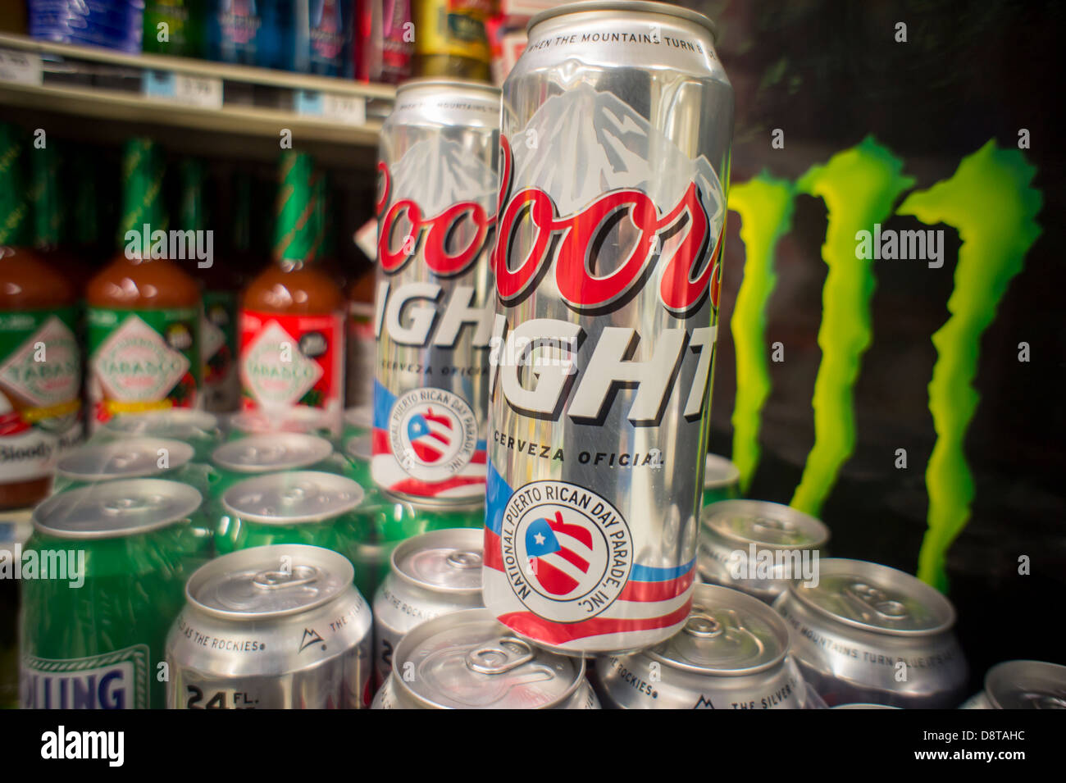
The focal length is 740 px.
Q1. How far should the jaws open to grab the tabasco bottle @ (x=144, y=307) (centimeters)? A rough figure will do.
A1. 7 centimeters

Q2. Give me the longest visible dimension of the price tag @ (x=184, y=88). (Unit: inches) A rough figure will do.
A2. 2 inches

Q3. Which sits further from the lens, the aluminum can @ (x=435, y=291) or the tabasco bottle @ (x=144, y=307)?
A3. the tabasco bottle

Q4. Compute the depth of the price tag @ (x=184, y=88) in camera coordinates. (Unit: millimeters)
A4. 456 millimeters

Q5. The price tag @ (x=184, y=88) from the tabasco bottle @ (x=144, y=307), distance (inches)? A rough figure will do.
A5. 6 inches

